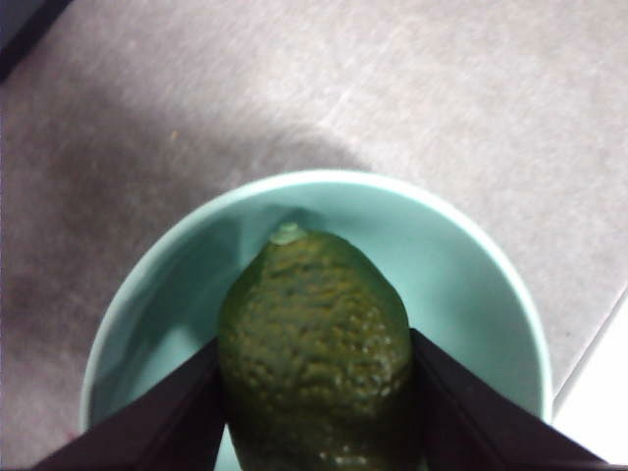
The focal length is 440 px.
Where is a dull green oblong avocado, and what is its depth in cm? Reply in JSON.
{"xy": [315, 355], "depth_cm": 8.4}
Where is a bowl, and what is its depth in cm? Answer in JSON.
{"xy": [465, 296], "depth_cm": 13.9}
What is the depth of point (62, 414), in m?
0.155
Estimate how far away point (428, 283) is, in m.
0.150
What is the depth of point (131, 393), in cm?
12.1
